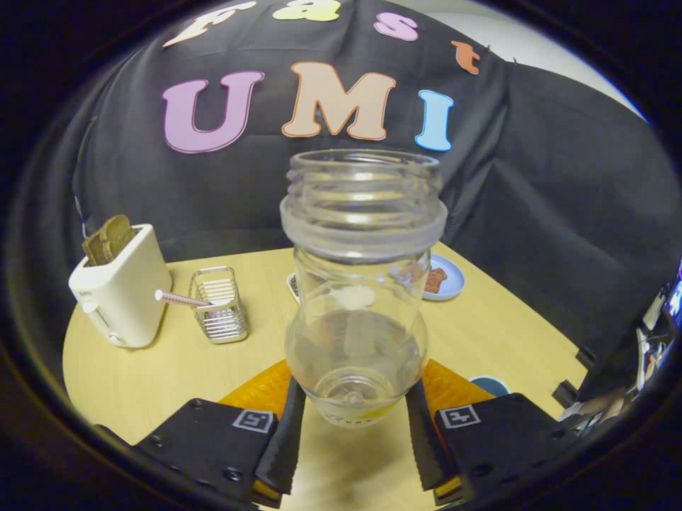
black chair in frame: No
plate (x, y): (444, 278)
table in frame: Yes
